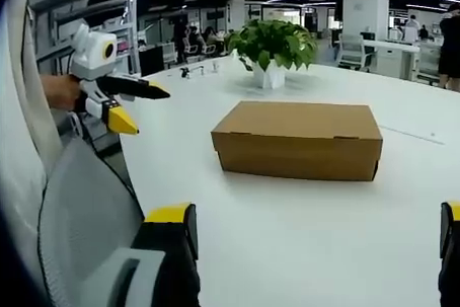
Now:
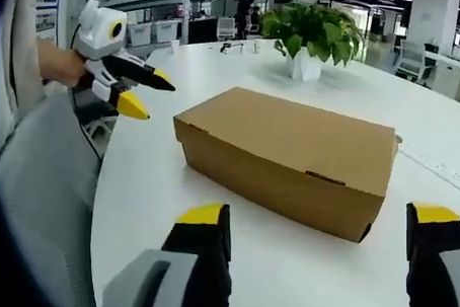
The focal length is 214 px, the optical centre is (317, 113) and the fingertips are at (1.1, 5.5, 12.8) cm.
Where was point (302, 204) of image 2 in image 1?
[330, 163]
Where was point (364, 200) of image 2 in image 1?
[371, 145]
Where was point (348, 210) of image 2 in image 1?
[362, 156]
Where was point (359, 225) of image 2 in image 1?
[370, 165]
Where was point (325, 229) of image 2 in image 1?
[346, 178]
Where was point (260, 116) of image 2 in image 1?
[279, 116]
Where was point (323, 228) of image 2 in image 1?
[345, 178]
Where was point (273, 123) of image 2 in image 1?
[291, 118]
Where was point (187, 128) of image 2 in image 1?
[228, 136]
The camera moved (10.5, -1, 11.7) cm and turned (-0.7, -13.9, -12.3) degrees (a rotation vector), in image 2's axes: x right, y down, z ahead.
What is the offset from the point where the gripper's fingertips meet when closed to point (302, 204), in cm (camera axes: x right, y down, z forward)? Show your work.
Match in image 1: (330, 163)
Lens distortion: small
Corrected for the turn = (330, 163) rotated by (0.7, 13.9, 12.3) degrees = (372, 170)
Shift in x = 372 − 302 = 70 px
Pixels from centre = 372 − 317 = 55 px
Depth = (focal length × move right − pixels from centre × move ahead) ÷ shift = (214 × 10.5 − 55 × 11.7) ÷ 70 = (2247 − 643.5) ÷ 70 = 1603.5 ÷ 70 = 22.9 cm
Right of the camera ≈ -1.8 cm
Down from the camera ≈ 10.5 cm
Offset = (right, down, depth) − fingertips = (-1.8, 10.5, 22.9) − (1.1, 5.5, 12.8) = (-2.9, 5.0, 10.1) cm
Between the fingers? no
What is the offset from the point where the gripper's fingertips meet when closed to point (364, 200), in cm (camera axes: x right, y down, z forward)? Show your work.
Match in image 1: (371, 145)
Lens distortion: small
Corrected for the turn = (371, 145) rotated by (0.7, 13.9, 12.3) degrees = (421, 163)
Shift in x = 421 − 364 = 57 px
Pixels from centre = 421 − 317 = 104 px
Depth = (focal length × move right − pixels from centre × move ahead) ÷ shift = (214 × 10.5 − 104 × 11.7) ÷ 57 = (2247 − 1216.8) ÷ 57 = 1030.2 ÷ 57 = 18.1 cm
Right of the camera ≈ 4.2 cm
Down from the camera ≈ 8.0 cm
Offset = (right, down, depth) − fingertips = (4.2, 8.0, 18.1) − (1.1, 5.5, 12.8) = (3.1, 2.5, 5.3) cm
Between the fingers? no
